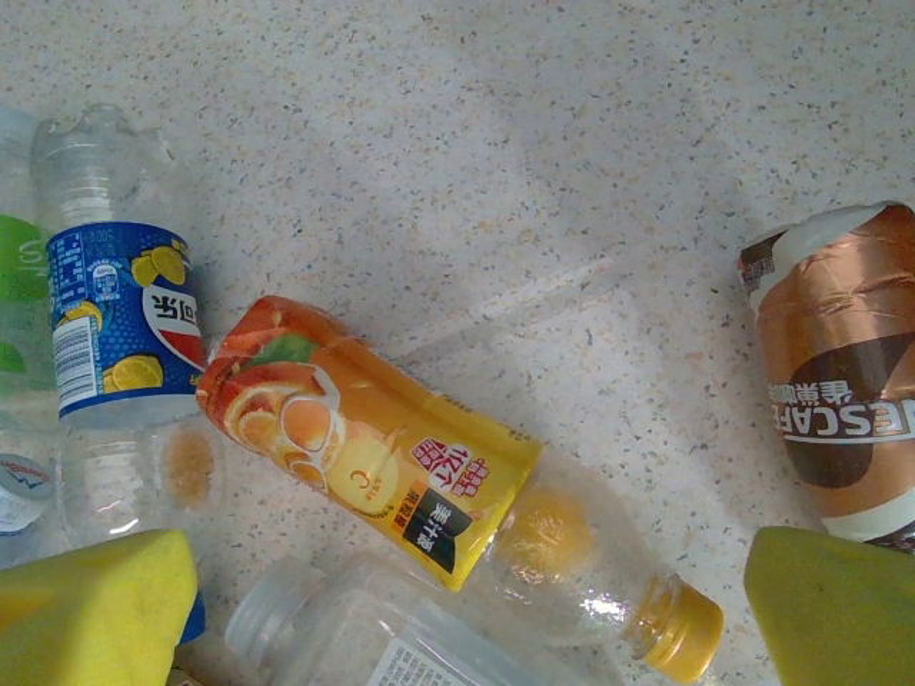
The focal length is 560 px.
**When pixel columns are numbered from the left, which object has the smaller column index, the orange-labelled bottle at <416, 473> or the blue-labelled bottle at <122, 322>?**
the blue-labelled bottle

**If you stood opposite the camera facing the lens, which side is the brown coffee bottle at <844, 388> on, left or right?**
left

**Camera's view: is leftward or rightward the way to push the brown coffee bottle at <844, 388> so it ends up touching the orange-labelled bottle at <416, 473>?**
leftward

